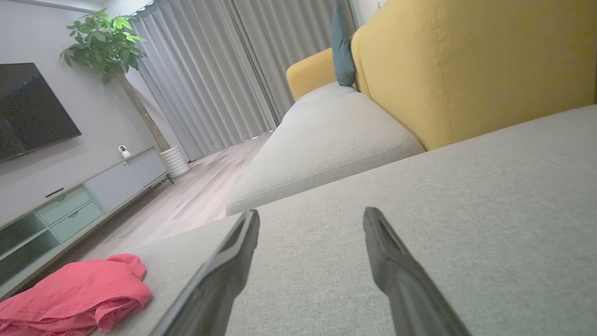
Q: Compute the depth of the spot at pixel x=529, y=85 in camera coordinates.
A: about 469 millimetres
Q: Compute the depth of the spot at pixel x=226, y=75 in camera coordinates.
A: about 3760 millimetres
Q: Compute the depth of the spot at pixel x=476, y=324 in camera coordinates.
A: about 152 millimetres
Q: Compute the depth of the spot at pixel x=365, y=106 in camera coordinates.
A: about 1058 millimetres
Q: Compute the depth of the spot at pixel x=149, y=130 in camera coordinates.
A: about 3584 millimetres
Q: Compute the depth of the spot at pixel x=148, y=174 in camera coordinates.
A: about 2865 millimetres
